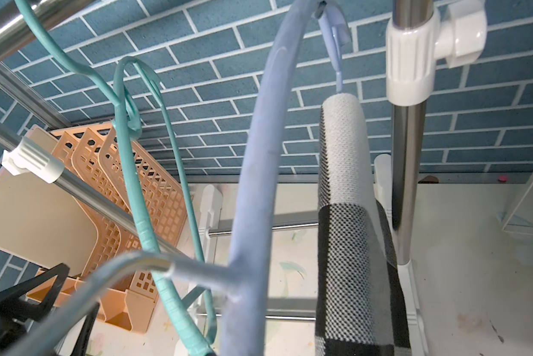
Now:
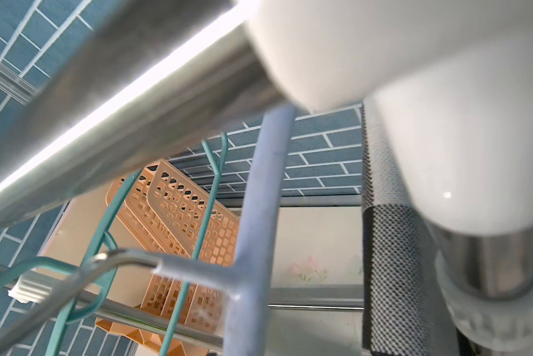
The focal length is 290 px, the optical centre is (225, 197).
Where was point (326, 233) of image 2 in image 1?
hidden
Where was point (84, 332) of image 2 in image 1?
hidden
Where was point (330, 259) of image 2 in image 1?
hidden
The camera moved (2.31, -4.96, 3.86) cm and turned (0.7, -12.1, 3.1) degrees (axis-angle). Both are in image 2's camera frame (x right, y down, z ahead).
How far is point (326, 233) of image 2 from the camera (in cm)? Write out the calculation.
Match in image 1: hidden, so can't triangulate
Estimated depth ≈ 57.9 cm
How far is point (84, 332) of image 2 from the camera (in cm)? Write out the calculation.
Match in image 1: hidden, so can't triangulate
Estimated depth ≈ 73.1 cm
